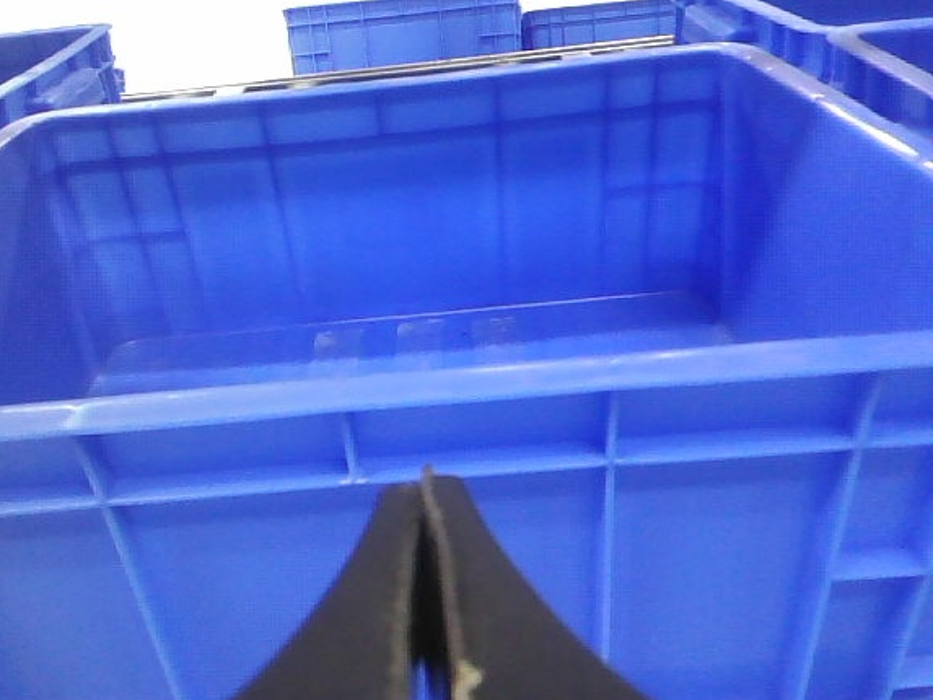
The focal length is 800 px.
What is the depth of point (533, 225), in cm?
50.0
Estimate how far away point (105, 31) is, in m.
0.72
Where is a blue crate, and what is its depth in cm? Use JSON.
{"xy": [474, 21], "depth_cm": 135.3}
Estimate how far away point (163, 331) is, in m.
0.54
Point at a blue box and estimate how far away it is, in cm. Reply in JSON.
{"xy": [613, 21], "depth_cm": 161.2}
